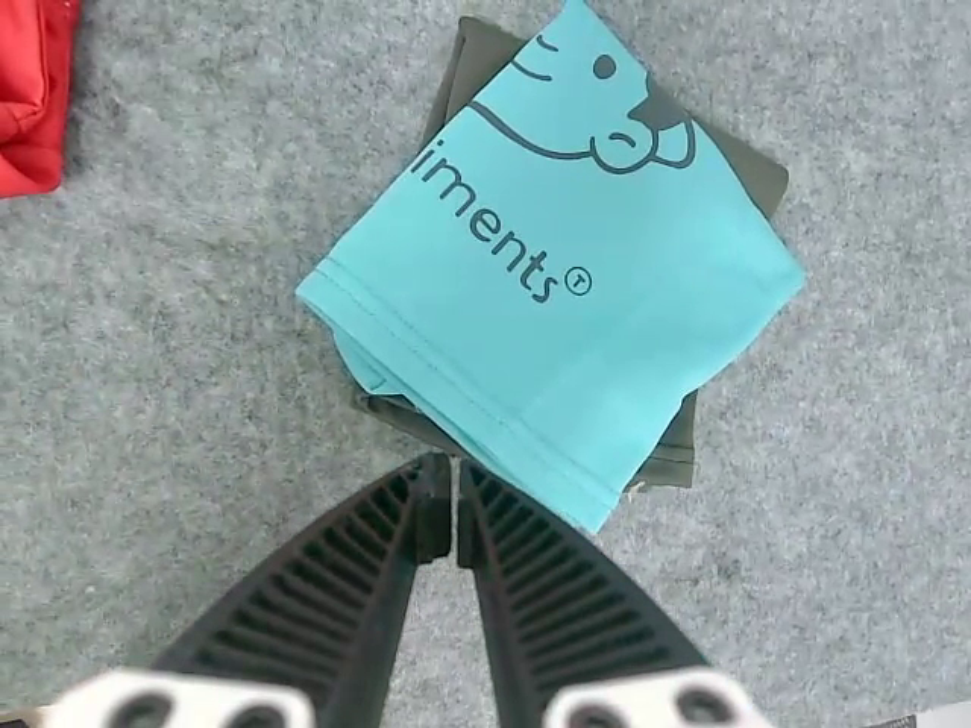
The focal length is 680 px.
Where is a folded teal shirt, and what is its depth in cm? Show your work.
Location: (562, 273)
Endpoints: (423, 150), (689, 390)
Size in the image = sqrt((689 - 423)**2 + (390 - 150)**2) = 358 px
Actual size ~ 13.8 cm
Distance = focal length * actual size / size in the image = 680 * 13.8 / 358 = 26.2 cm
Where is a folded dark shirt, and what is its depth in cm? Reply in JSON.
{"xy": [674, 448], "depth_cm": 30.3}
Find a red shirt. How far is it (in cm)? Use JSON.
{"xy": [25, 91], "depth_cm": 23.1}
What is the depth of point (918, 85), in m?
0.355
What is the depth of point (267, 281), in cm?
27.6
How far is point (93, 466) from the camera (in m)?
0.263
